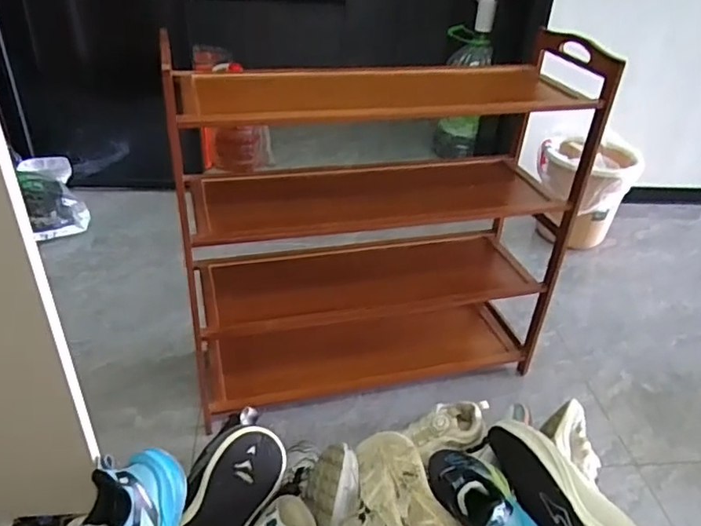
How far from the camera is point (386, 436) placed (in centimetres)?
95.3

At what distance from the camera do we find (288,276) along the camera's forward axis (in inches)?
48.25

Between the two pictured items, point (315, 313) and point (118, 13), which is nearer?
point (315, 313)

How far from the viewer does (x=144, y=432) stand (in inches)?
39.92

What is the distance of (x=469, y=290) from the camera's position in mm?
1195

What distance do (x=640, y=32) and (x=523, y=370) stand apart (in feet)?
4.415

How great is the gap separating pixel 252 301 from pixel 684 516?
872 mm

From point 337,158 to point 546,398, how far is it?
1189mm

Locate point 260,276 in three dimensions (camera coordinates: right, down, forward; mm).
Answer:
(-191, 29, 1210)

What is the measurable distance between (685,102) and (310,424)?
5.362ft

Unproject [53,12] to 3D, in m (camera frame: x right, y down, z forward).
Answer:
(-1.163, -0.983, 2.244)

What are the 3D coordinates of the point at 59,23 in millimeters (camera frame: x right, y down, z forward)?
(-1156, -951, 2272)

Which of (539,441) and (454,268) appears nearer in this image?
(539,441)

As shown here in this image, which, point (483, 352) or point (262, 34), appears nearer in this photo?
point (483, 352)

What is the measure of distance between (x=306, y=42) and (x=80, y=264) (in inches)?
65.54

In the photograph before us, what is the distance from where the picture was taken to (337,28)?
103.02 inches

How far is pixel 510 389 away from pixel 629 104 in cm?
133.7

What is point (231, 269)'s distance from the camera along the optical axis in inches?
46.66

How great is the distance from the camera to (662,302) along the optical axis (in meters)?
1.473

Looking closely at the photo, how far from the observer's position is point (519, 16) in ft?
5.374

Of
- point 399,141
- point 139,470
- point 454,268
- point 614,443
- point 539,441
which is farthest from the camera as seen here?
point 399,141

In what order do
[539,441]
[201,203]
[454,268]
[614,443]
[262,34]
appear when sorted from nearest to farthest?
1. [539,441]
2. [201,203]
3. [614,443]
4. [454,268]
5. [262,34]

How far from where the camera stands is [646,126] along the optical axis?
1.999 m
